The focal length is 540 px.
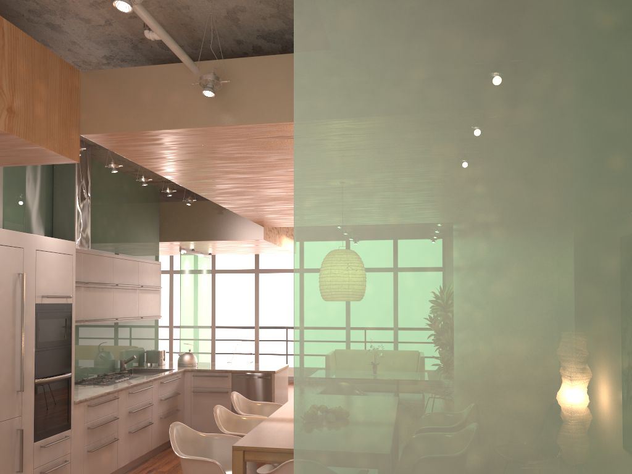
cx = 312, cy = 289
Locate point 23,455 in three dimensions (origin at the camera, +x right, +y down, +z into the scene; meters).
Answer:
(-2.14, 1.23, 4.03)

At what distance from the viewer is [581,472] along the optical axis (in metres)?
1.85

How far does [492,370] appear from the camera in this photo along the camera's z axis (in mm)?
1908

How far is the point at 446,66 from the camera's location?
196 centimetres

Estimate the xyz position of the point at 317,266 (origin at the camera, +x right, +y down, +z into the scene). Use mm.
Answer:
(21, -88, 2029)

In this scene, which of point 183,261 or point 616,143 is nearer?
point 616,143

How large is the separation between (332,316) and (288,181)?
2871mm

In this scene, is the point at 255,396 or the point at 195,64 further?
the point at 255,396

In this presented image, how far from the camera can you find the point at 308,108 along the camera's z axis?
205 centimetres

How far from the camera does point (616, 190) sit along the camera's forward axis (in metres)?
1.85

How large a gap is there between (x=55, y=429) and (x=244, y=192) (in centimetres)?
263

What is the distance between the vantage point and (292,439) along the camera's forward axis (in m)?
3.74

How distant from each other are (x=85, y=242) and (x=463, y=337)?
4692 millimetres

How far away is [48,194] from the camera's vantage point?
17.9 ft

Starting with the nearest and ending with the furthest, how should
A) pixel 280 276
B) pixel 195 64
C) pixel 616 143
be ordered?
pixel 616 143
pixel 195 64
pixel 280 276

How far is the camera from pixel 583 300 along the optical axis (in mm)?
1860

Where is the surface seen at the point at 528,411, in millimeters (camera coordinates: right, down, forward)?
(746, 420, 1883)

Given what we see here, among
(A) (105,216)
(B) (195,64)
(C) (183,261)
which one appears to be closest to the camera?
(B) (195,64)

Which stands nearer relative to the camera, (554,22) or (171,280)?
(554,22)

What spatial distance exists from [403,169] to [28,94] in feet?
7.16

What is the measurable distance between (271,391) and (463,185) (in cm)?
521

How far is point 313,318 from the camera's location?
2026 millimetres

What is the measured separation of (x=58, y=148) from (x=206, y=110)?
0.89m
